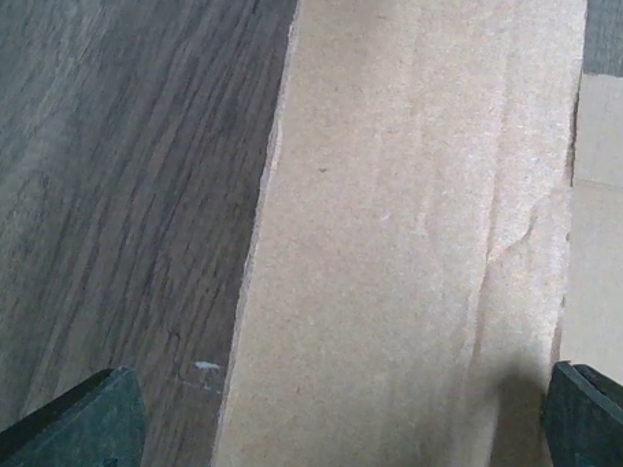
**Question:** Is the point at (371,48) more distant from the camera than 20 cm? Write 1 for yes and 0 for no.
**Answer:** 0

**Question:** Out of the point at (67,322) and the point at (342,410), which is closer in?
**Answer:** the point at (342,410)

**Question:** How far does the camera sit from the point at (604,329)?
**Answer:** 27.1 cm

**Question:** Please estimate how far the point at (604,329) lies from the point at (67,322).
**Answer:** 27.2 cm

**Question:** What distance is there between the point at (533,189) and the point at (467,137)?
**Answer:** 1.5 cm

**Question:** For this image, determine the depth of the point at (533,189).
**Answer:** 9.5 cm

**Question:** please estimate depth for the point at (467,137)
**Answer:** 9.7 cm

